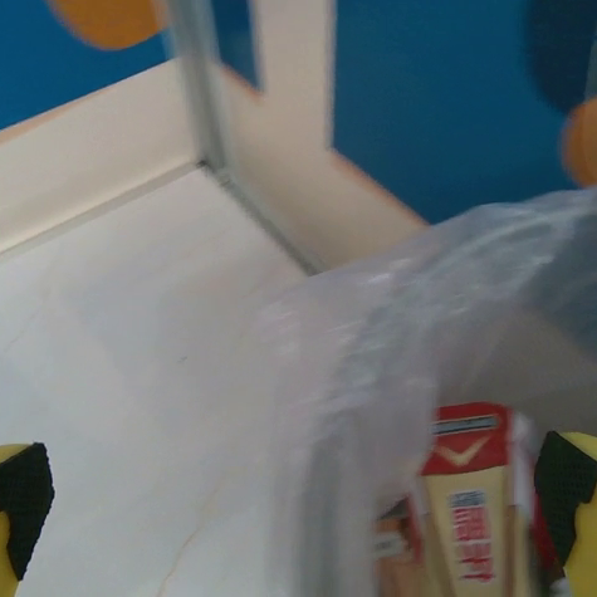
Query: Lateral offset direction of the red-and-cream labelled bottle at column 468, row 497 relative to the TCP: left or right?
Result: Right.
Query: How far forward until the jaws are level with the red-and-cream labelled bottle at column 468, row 497? Round it.
Result: About 0.09 metres.
